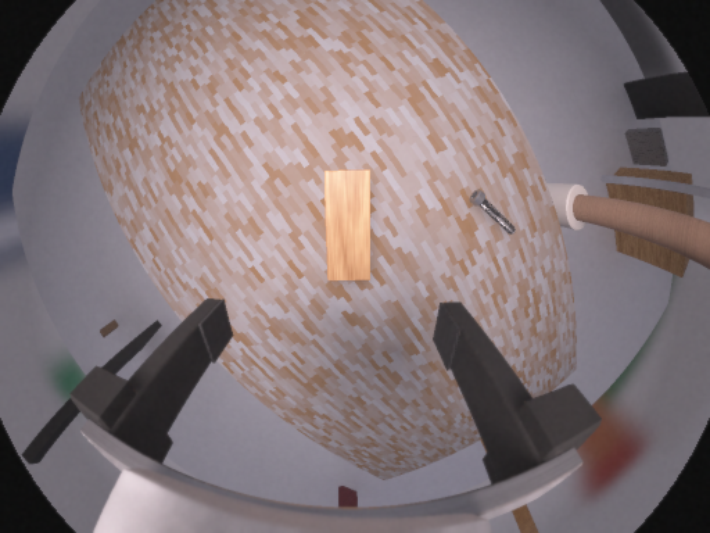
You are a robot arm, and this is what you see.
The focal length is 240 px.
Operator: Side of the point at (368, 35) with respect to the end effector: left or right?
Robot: Right, I think.
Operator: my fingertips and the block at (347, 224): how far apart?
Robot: Close to 20.7 cm.
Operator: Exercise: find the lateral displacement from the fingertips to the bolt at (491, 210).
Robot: About 21.6 cm right, I think.
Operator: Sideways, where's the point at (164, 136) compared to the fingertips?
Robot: Maybe 31.0 cm left.
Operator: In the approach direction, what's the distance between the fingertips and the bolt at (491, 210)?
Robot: The bolt at (491, 210): 22.7 cm.
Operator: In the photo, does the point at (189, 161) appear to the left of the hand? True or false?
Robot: True
